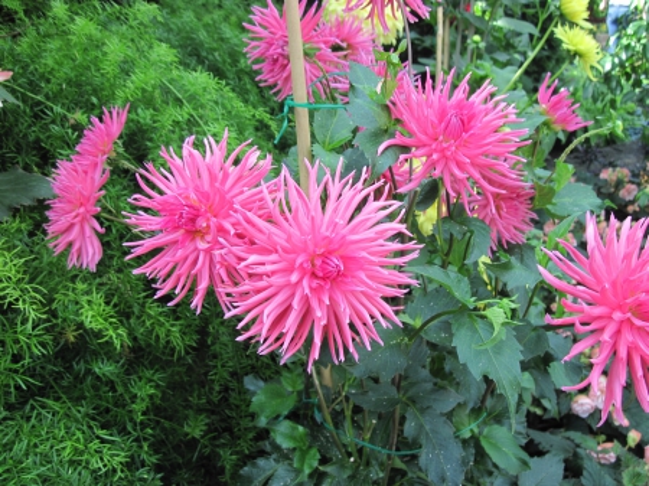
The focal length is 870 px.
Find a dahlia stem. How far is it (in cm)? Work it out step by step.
Position in the image: (328, 416)
Opposite edges: (312, 374), (345, 460)
Span in pixels = sqrt((345 - 312)**2 + (460 - 374)**2) = 92 px
Actual span ~ 9.5 cm
Depth = focal length * actual span / span in pixels = 870 * 9.5 / 92 = 89.8 cm
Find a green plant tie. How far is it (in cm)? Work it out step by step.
Position in the image: (300, 105)
Opposite edges: (276, 117), (343, 105)
Span in pixels = sqrt((343 - 276)**2 + (117 - 105)**2) = 68 px
Actual span ~ 5.8 cm
Depth = focal length * actual span / span in pixels = 870 * 5.8 / 68 = 74.2 cm
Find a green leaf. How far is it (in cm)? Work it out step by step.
Position in the image: (491, 356)
Opposite edges: (457, 315), (518, 394)
Span in pixels = sqrt((518 - 457)**2 + (394 - 315)**2) = 100 px
Actual span ~ 8.5 cm
Depth = focal length * actual span / span in pixels = 870 * 8.5 / 100 = 74.0 cm
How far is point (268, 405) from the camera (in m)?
0.959
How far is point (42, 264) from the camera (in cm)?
93.9
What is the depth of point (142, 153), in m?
1.079
